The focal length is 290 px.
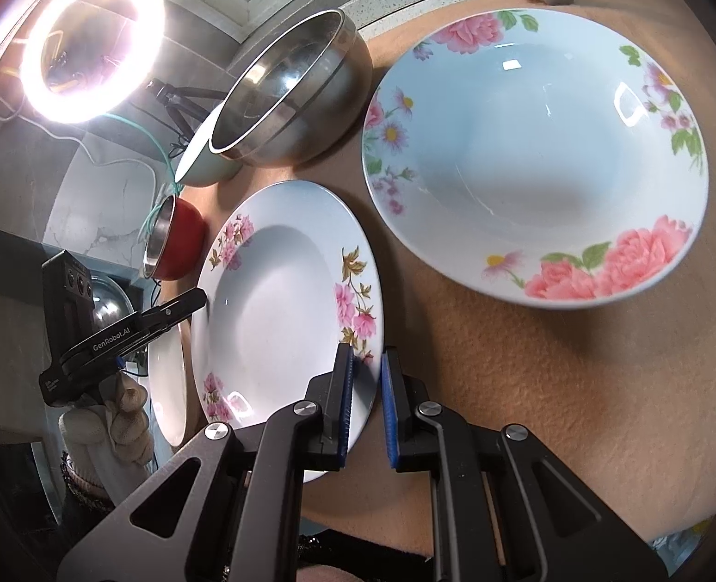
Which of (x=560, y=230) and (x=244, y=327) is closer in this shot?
(x=560, y=230)

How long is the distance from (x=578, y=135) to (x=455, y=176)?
69 millimetres

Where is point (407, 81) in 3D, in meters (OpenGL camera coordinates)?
(0.028, 0.119, -0.129)

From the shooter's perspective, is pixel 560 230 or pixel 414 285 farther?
pixel 414 285

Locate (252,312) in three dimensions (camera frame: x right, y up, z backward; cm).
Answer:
(-8.0, -1.7, -20.6)

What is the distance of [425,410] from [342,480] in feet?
0.346

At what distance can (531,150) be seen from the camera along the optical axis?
0.340ft

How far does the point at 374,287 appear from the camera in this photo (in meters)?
0.123

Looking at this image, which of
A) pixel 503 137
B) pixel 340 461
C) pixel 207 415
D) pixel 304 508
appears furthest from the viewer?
pixel 207 415

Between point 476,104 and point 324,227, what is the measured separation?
0.368ft

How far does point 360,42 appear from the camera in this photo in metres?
0.146

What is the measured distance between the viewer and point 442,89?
127 mm

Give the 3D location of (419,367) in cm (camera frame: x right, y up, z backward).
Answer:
(2.9, -3.6, -13.1)

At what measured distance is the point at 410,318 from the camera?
138 mm

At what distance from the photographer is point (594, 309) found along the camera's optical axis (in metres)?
0.088

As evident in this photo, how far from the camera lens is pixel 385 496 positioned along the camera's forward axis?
0.421 ft

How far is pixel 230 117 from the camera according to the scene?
0.667 feet

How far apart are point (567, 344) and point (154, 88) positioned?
543 mm

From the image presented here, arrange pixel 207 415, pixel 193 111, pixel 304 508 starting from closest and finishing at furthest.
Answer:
1. pixel 304 508
2. pixel 207 415
3. pixel 193 111

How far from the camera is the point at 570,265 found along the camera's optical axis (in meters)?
0.074

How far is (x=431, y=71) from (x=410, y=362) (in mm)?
164

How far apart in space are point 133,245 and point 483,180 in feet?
2.295

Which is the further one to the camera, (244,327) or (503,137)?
(244,327)
